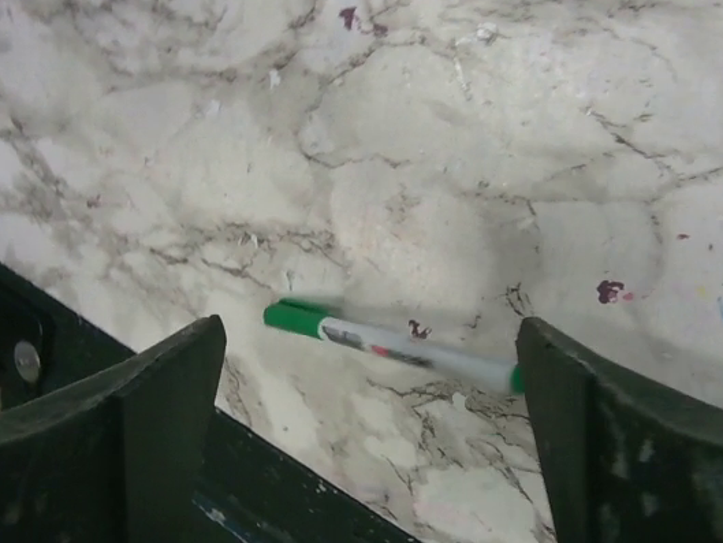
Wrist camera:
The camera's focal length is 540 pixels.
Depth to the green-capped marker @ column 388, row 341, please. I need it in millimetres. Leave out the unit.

232

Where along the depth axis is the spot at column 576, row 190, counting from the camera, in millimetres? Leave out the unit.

187

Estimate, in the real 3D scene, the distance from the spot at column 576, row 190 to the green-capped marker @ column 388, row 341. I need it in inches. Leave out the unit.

4

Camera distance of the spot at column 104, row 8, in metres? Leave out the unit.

0.30

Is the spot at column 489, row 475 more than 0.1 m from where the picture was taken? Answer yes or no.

yes

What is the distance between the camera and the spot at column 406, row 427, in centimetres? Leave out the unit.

24

